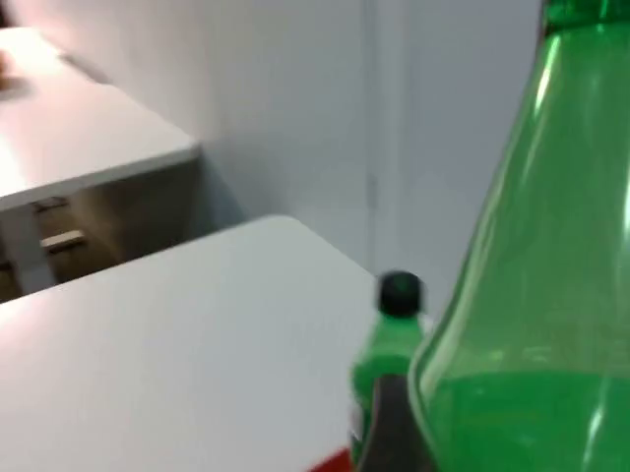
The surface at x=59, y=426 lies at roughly 58.0 centimetres from the camera.
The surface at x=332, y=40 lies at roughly 67.9 centimetres from the camera.
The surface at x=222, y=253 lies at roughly 83.4 centimetres from the camera.
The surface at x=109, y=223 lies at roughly 159.4 centimetres from the camera.
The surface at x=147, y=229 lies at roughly 142.9 centimetres from the camera.
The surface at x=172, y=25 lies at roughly 102.2 centimetres from the camera.
